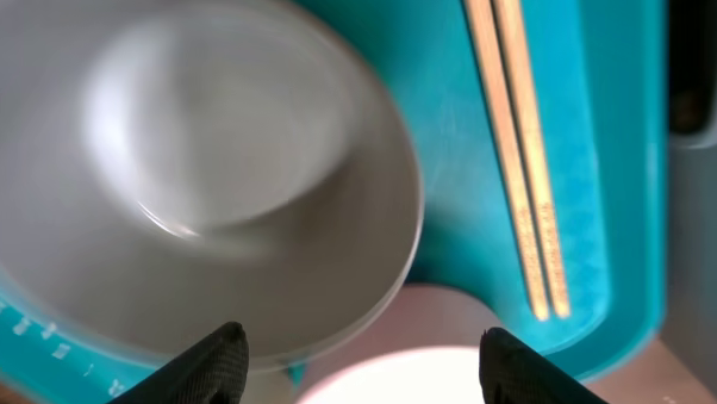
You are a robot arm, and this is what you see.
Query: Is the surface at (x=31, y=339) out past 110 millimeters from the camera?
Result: Yep.
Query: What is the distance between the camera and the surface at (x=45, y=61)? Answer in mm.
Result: Approx. 116 millimeters.
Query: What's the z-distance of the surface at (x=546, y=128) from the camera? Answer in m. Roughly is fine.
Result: Approx. 0.15 meters.
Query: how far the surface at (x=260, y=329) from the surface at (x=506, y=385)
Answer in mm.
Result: Approx. 89 millimeters.
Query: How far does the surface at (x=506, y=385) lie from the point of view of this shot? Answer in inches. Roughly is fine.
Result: Approx. 3 inches.
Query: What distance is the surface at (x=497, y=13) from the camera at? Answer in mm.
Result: Approx. 123 millimeters.
